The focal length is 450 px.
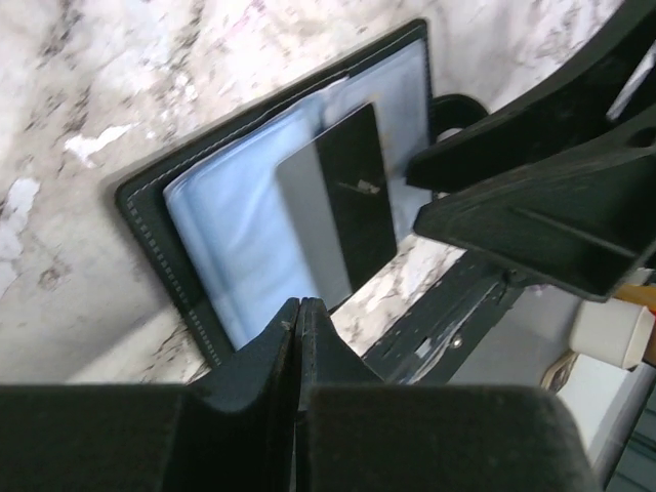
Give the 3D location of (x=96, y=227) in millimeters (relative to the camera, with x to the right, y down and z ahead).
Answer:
(-68, -6, 128)

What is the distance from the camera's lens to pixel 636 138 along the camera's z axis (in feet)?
0.482

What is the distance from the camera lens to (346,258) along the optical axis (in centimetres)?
20.5

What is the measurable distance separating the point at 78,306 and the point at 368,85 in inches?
5.19

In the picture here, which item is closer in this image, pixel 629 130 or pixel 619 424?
pixel 629 130

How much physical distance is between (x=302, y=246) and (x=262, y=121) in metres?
0.053

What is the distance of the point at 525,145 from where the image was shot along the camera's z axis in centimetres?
20.1

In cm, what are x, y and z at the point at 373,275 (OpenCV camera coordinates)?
(2.3, 1.5, 22.5)

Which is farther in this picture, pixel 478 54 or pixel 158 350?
pixel 478 54

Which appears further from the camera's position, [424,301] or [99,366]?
[424,301]

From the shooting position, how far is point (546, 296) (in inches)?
21.30

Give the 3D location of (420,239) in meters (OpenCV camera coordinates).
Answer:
(0.056, -0.004, 0.271)

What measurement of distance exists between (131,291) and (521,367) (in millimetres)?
546

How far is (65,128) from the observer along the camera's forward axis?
114 millimetres

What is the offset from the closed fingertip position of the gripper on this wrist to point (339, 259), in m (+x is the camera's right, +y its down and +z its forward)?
(0.014, -0.014, 0.053)

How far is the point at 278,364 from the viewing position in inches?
3.45

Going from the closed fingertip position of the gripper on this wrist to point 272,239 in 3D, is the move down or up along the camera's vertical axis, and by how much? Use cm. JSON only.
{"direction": "up", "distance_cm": 2.3}

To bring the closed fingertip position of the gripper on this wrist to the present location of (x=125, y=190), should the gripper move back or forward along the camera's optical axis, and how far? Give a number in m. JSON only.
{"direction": "back", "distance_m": 0.024}

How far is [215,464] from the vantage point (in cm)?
4.2

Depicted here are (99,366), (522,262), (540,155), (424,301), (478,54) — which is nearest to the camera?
(99,366)

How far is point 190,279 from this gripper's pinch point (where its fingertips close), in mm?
39

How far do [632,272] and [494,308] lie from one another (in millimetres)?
248

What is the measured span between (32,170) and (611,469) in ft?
8.526

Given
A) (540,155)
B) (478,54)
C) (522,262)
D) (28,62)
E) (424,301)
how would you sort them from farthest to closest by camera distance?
(424,301) > (478,54) > (540,155) > (522,262) > (28,62)

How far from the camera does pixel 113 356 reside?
0.146 meters

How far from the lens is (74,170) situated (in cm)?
11.9

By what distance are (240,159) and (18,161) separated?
0.203 ft
